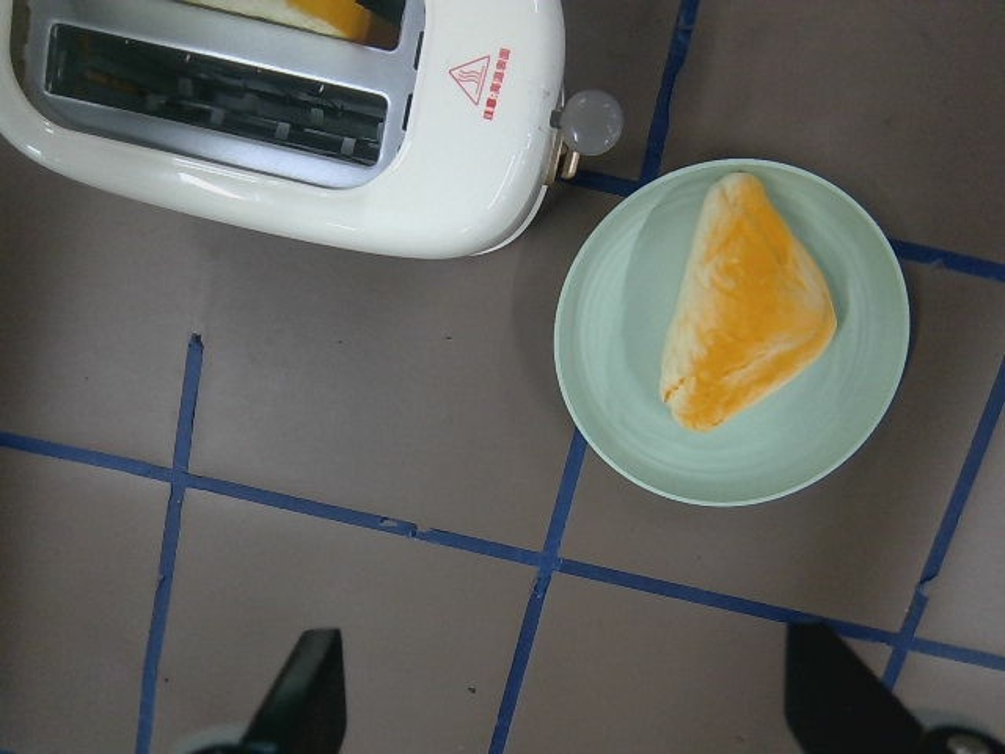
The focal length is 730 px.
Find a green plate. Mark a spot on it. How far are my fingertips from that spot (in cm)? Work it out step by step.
Where the fingertips would meet: pixel (560, 645), depth: about 16.0 cm
Green plate: pixel (804, 431), depth: about 43.4 cm
Forward = object depth - fingertip depth = 43.4 - 16.0 = 27.4 cm
Right of the fingertips: about 16.5 cm
Down from the fingertips: about -2.5 cm
Straight-line distance = sqrt(forward^2 + right^2 + down^2) = sqrt(27.4^2 + 16.5^2 + (-2.5)^2) = 32.1 cm
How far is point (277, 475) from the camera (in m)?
0.46
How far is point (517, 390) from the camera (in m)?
0.45
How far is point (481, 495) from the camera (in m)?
0.46
